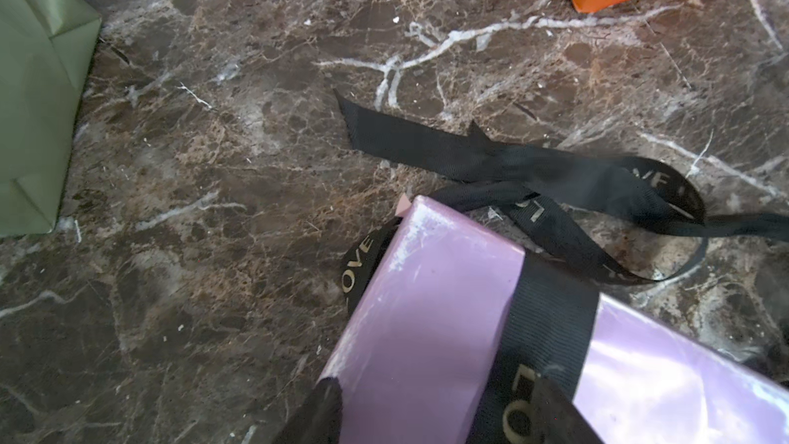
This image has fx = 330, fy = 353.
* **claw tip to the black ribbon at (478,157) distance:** 5.0 inches.
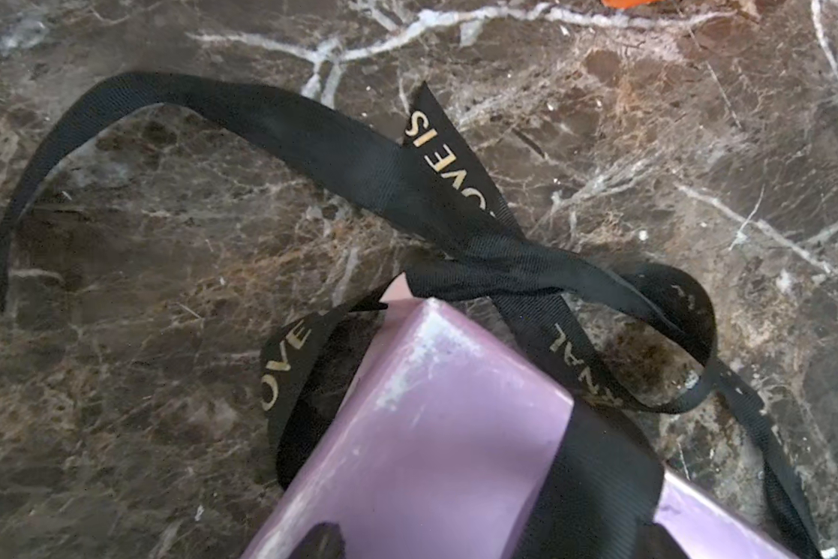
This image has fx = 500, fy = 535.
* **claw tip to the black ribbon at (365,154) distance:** 5.2 inches.
